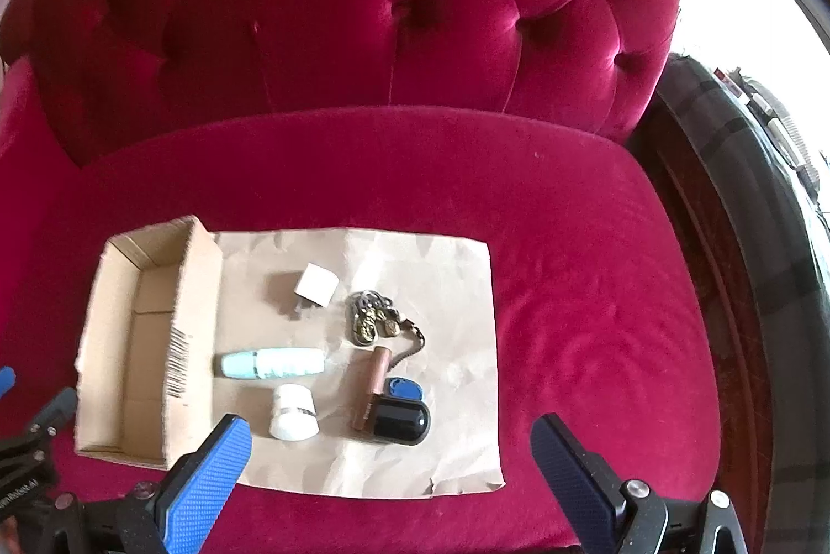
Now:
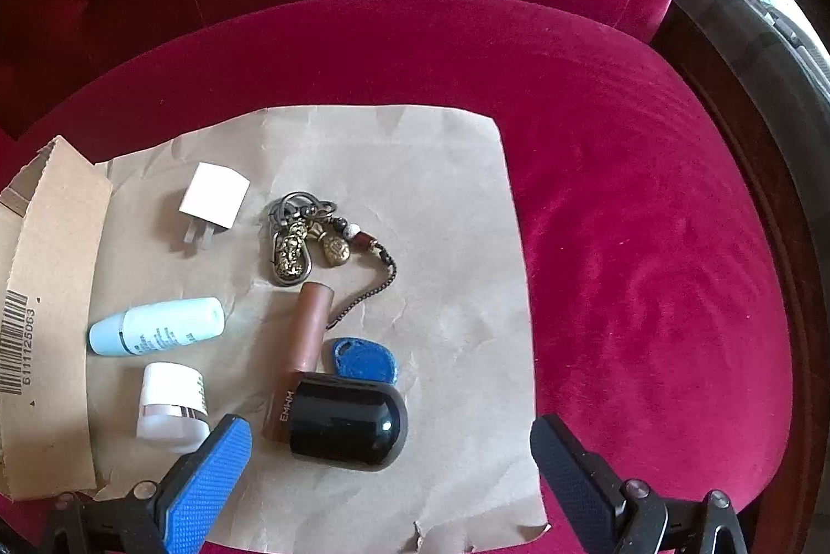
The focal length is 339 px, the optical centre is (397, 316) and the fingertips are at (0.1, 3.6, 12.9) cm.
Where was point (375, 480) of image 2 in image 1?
[410, 454]
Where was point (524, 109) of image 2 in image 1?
[510, 234]
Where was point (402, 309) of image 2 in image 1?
[427, 363]
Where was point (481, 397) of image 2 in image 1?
[469, 413]
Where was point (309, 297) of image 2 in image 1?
[379, 354]
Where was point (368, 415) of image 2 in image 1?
[411, 417]
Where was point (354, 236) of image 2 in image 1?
[403, 321]
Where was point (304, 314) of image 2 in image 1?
[375, 364]
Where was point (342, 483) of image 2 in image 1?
[392, 456]
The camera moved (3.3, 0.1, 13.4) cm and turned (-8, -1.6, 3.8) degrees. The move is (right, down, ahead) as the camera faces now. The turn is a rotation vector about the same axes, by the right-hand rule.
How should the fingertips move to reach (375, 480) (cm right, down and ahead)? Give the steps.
Match in image 1: (410, 454)
Lens distortion: small
With the camera's turn undone = (410, 454) rotated by (8, 1.6, -3.8) degrees = (426, 400)
Shift in y = 400 - 480 = -80 px
Pixels from centre = 400 - 316 = 84 px
Depth = (focal length * move down - pixels from centre * move ahead) / shift = (339 * 0.1 - 84 * 13.4) / (-80) = (33.9 - 1125.6) / (-80) = -1091.7 / (-80) = 13.6 cm
Right of the camera ~ -1.0 cm
Down from the camera ~ 7.2 cm
Offset = (right, down, depth) - fingertips = (-1.0, 7.2, 13.6) - (0.1, 3.6, 12.9) = (-1.1, 3.6, 0.7) cm
Would the fingertips close on that exact spot? no
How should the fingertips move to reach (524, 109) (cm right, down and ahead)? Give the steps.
Match in image 1: (510, 234)
Lens distortion: too large to triangulate
Depth ~ 19.1 cm
Right of the camera ~ 8.8 cm
Down from the camera ~ -14.3 cm
Offset = (right, down, depth) - fingertips = (8.8, -14.3, 19.1) - (0.1, 3.6, 12.9) = (8.7, -17.9, 6.2) cm
Would the fingertips close on that exact spot? no
